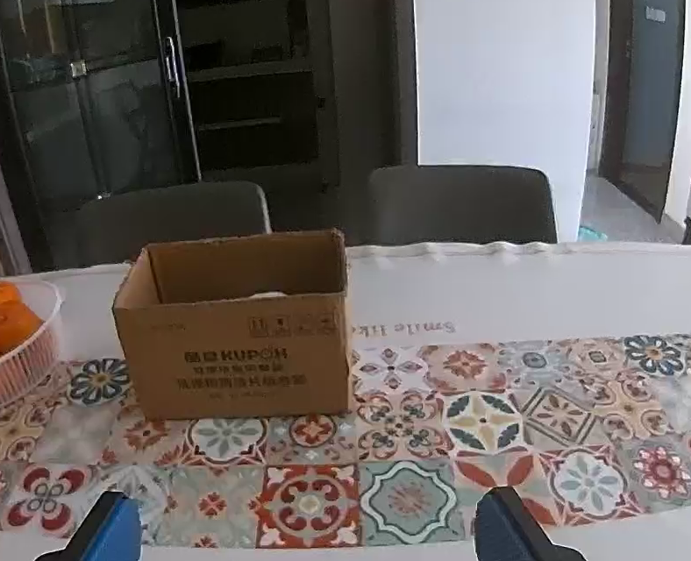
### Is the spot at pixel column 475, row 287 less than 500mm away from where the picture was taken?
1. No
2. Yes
1.

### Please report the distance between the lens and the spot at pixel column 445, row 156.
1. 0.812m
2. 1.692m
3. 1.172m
2.

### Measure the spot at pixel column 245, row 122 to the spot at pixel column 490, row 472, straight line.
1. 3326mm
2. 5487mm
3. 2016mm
1.

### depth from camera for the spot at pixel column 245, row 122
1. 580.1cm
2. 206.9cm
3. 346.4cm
3.

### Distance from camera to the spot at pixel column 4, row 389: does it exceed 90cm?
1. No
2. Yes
1.

